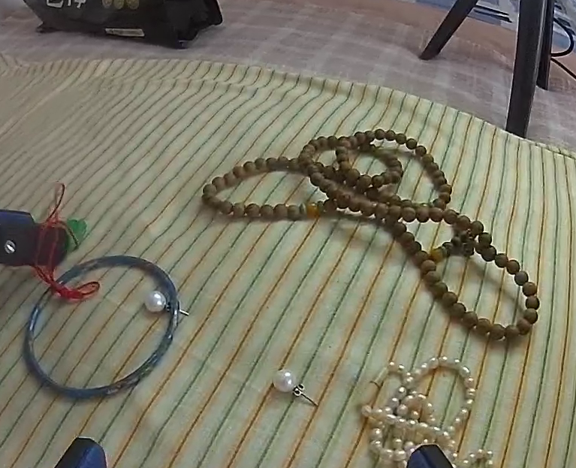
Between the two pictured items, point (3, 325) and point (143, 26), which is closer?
point (3, 325)

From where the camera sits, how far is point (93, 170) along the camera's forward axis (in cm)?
25.2

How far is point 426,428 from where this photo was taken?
14.8 centimetres

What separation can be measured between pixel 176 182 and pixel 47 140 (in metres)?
0.110

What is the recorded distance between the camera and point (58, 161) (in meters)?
0.259

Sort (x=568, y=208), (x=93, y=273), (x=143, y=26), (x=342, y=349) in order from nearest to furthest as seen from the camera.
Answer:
(x=342, y=349) < (x=93, y=273) < (x=568, y=208) < (x=143, y=26)

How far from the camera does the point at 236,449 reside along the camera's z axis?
146 mm

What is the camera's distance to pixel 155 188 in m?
0.240

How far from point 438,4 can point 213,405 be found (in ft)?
1.958

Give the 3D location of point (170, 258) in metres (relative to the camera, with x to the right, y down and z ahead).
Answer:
(-0.053, 0.010, 0.206)

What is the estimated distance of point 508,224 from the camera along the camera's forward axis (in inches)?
9.04

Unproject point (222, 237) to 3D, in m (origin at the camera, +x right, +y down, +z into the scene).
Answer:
(-0.030, 0.002, 0.214)

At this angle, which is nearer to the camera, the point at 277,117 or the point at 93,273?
the point at 93,273

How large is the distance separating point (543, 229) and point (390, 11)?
0.328 meters

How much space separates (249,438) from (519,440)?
10.4 centimetres

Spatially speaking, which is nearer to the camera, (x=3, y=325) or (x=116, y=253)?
(x=3, y=325)

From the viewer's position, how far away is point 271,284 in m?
0.195

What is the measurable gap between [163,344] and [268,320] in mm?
43

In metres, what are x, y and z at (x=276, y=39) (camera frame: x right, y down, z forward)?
(-0.007, -0.173, 0.382)

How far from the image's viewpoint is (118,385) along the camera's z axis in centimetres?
15.8

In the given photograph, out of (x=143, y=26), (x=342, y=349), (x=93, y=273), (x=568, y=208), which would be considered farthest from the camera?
(x=143, y=26)

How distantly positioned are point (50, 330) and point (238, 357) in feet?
0.275

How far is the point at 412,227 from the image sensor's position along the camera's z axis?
0.740 feet
